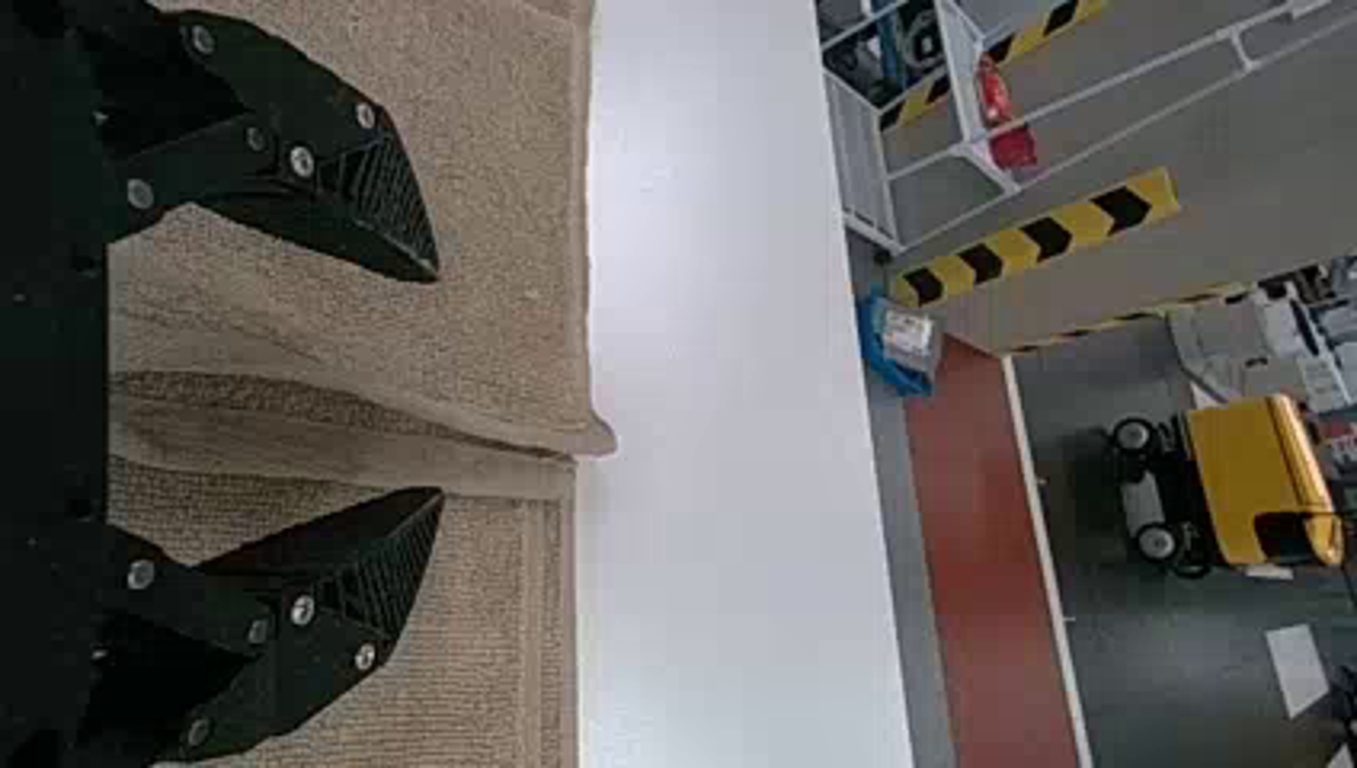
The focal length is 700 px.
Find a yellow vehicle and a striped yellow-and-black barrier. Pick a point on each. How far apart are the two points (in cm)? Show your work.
Yellow vehicle: at (1227, 465), depth: about 315.1 cm
Striped yellow-and-black barrier: at (1086, 222), depth: about 186.0 cm
Offset in the image plane: about 161.5 cm
Depth offset = 315.1 - 186.0 = 129.1 cm
Total distance = sqrt(offset in the image plane^2 + depth offset^2) = sqrt(161.5^2 + 129.1^2) = 206.8 cm
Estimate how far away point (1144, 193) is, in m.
1.753
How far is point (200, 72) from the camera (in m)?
0.125
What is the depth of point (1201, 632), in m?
3.821
